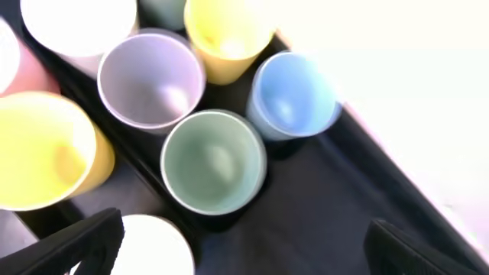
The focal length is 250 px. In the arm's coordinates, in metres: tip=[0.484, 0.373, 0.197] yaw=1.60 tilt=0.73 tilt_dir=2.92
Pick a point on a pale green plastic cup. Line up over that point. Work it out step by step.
Pale green plastic cup: pixel (215, 162)
Going straight down, the gripper lands at: (218, 210)
Error right in the image ≈ 0.004 m
Error up in the image ≈ 0.044 m
Image right, in the arm's axes = (cos(yaw), sin(yaw)) = (cos(1.60), sin(1.60)) = (-0.029, 1.000)
Image up, in the arm's axes = (-sin(yaw), cos(yaw)) = (-1.000, -0.029)
Move = error right × image right + error up × image up = 0.004 × (-0.029, 1.000) + 0.044 × (-1.000, -0.029) = (-0.044, 0.003) m
New position = tip + move = (0.484, 0.373) + (-0.044, 0.003) = (0.440, 0.376) m
Distance to move = √((-0.044)² + 0.003²) = 0.044 m
Lined up before the move (within 0.02 m)? 0.044 ≥ 0.02, so no
